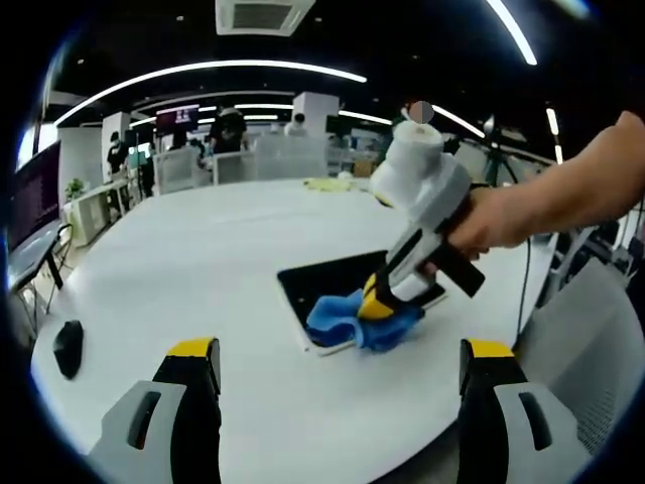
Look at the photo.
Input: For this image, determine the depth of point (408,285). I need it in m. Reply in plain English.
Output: The camera is separated from point (408,285) by 0.178 m.
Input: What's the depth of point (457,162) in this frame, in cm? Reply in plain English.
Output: From the viewpoint of this photo, point (457,162) is 13.7 cm away.
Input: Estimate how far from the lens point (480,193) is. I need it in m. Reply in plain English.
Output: The distance from the camera to point (480,193) is 0.154 m.
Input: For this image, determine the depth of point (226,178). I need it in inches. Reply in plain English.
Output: The estimated depth of point (226,178) from the camera is 70.9 in.
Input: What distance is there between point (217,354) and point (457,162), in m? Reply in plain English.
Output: Measured point to point, point (217,354) and point (457,162) are 0.205 m apart.
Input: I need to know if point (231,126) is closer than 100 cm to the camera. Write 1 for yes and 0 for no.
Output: 0
